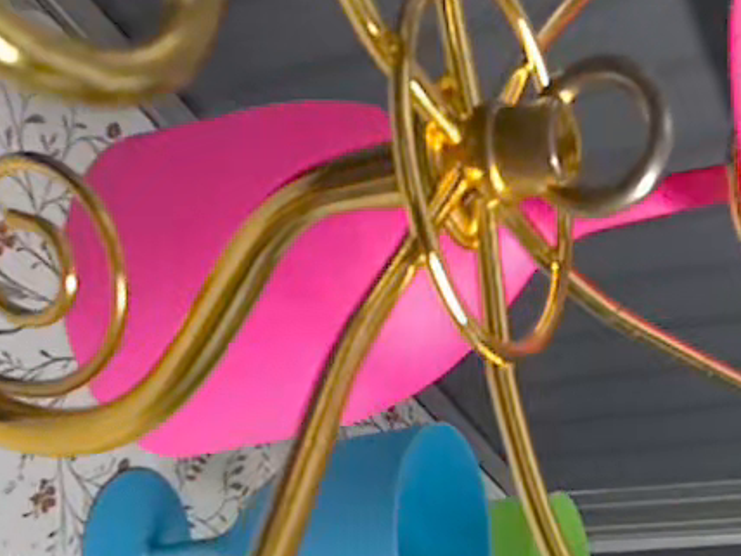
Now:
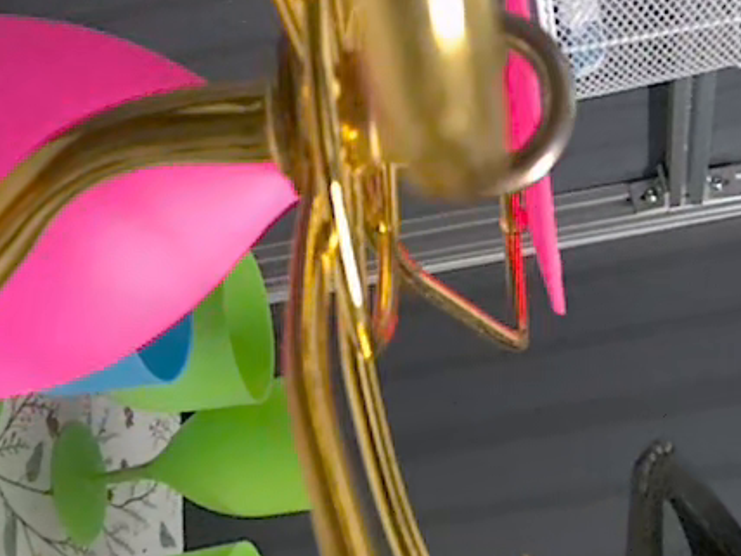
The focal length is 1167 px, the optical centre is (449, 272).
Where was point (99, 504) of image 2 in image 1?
out of view
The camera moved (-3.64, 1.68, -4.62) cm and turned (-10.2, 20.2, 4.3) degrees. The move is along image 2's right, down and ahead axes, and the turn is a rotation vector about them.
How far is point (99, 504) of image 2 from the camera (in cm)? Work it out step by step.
Same point in image 1: out of view, so can't triangulate
Depth ≈ 78.6 cm
